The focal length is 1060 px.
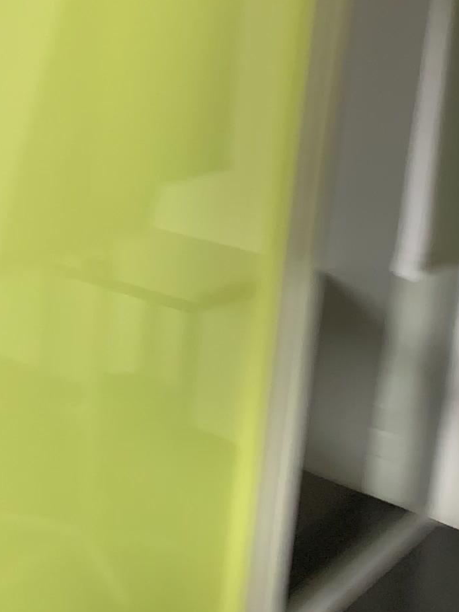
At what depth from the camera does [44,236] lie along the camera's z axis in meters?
1.60

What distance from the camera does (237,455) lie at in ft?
7.42

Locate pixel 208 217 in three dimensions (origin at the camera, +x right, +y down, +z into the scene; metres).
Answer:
(-0.04, -0.17, 1.96)

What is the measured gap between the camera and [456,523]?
3.42m

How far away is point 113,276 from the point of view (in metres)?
1.83

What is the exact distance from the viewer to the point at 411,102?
3.12 m

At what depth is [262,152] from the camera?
2063 mm

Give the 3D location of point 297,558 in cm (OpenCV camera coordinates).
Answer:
(20, 73, 311)

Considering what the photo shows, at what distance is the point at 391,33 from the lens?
3134 mm

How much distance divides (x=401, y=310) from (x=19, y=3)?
84.6 inches

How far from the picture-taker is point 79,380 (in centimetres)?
183

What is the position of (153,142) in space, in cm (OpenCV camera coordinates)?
(-13, -29, 184)

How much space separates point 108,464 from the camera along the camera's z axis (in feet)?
6.42
